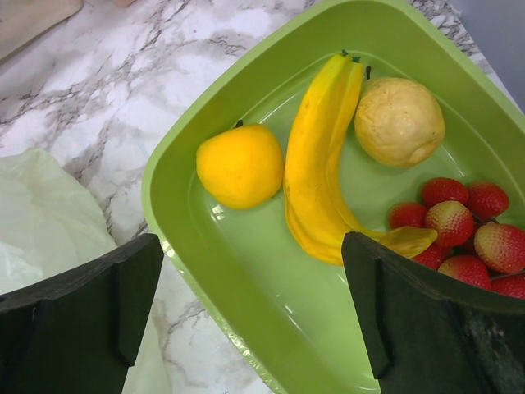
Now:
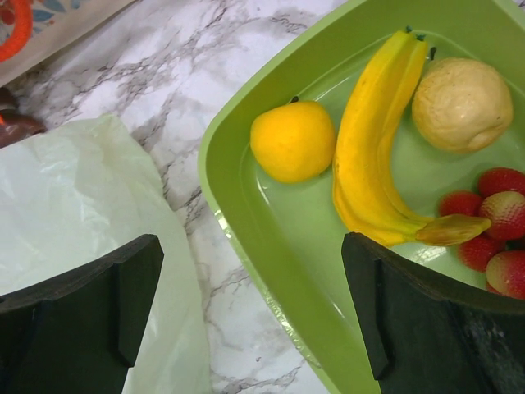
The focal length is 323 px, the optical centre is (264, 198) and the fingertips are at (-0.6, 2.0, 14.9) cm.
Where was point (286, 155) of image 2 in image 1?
[236, 181]
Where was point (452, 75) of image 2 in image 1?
[388, 94]
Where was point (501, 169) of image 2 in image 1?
[440, 179]
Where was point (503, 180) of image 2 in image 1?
[443, 190]
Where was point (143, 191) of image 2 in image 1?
[82, 230]
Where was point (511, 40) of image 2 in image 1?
[436, 61]
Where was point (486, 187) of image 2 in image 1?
[429, 197]
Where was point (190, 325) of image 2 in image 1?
[149, 367]
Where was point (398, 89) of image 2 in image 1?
[340, 110]
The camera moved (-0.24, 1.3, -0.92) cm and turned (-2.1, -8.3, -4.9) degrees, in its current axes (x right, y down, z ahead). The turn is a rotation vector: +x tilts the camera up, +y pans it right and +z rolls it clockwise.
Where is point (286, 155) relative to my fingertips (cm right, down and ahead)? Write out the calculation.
Match in image 1: (236, 181)
Lens distortion: small
Corrected for the turn = (236, 181) rotated by (2.1, 8.3, 4.9) degrees = (285, 169)
Disparity in y = 169 − 155 = 14 px
Pixels from centre = 169 − 198 = -29 px
Depth = (focal length × move down − pixels from centre × move ahead) ÷ disparity = (323 × 1.3 − (-29) × (-0.92)) ÷ 14 = (419.9 − 26.68) ÷ 14 = 393.22 ÷ 14 = 28.1 cm
Right of the camera = (x − centre x) × depth ÷ focal length = (286 − 264) × 28.1 ÷ 323 = 1.9 cm
Down from the camera = (y − centre y) × depth ÷ focal length = (155 − 198) × 28.1 ÷ 323 = -3.7 cm
From the fingertips = (right, down, depth) − fingertips = (1.9, -3.7, 28.1) − (-0.6, 2.0, 14.9) = (2.5, -5.7, 13.2) cm
Would the fingertips close on that exact spot? no
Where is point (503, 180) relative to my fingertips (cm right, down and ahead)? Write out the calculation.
Match in image 1: (443, 190)
Lens distortion: small
Corrected for the turn = (443, 190) rotated by (2.1, 8.3, 4.9) degrees = (511, 196)
Disparity in y = 196 − 180 = 16 px
Pixels from centre = 196 − 198 = -2 px
Depth = (focal length × move down − pixels from centre × move ahead) ÷ disparity = (323 × 1.3 − (-2) × (-0.92)) ÷ 16 = (419.9 − 1.84) ÷ 16 = 418.06 ÷ 16 = 26.1 cm
Right of the camera ≈ 19.6 cm
Down from the camera ≈ -1.5 cm
From the fingertips = (right, down, depth) − fingertips = (19.6, -1.5, 26.1) − (-0.6, 2.0, 14.9) = (20.2, -3.5, 11.2) cm
Would the fingertips close on that exact spot? no
